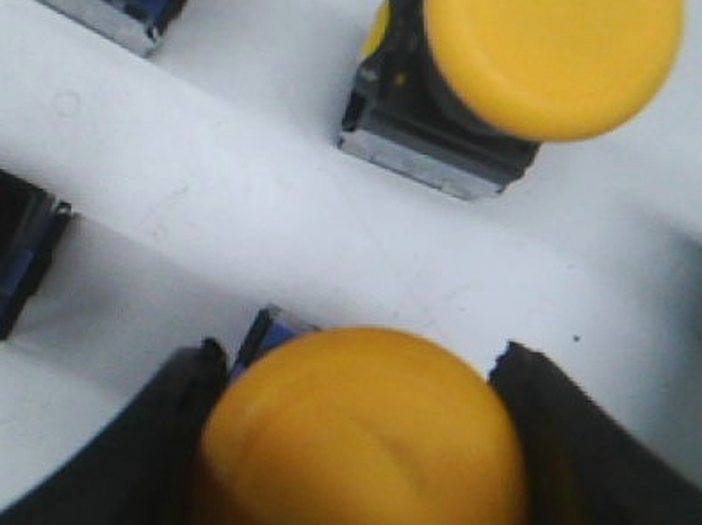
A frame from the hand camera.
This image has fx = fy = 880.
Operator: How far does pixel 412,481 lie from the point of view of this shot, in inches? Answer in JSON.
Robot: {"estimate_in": 3.7}
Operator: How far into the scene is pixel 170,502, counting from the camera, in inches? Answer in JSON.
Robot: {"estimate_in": 3.4}
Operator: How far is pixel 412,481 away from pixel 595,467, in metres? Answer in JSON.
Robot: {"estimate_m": 0.020}
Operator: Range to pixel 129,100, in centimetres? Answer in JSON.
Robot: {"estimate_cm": 18.8}
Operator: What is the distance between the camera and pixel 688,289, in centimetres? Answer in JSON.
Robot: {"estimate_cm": 21.0}
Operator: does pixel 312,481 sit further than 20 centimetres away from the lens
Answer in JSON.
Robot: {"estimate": false}
